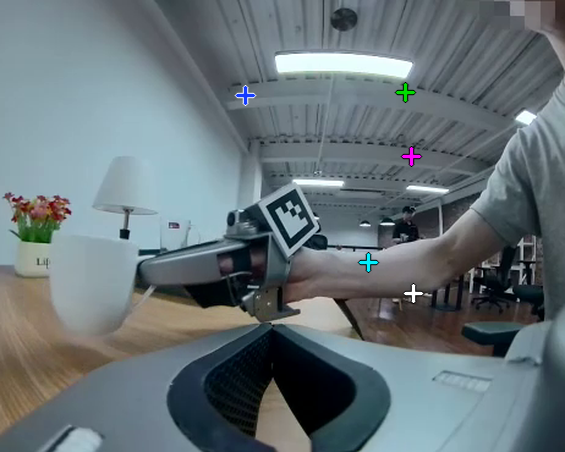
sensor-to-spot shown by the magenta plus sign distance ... 270 centimeters
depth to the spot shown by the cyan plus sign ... 24 centimeters
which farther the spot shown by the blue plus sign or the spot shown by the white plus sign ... the spot shown by the blue plus sign
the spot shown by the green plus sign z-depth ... 162 centimeters
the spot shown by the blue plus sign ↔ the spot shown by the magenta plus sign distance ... 273 centimeters
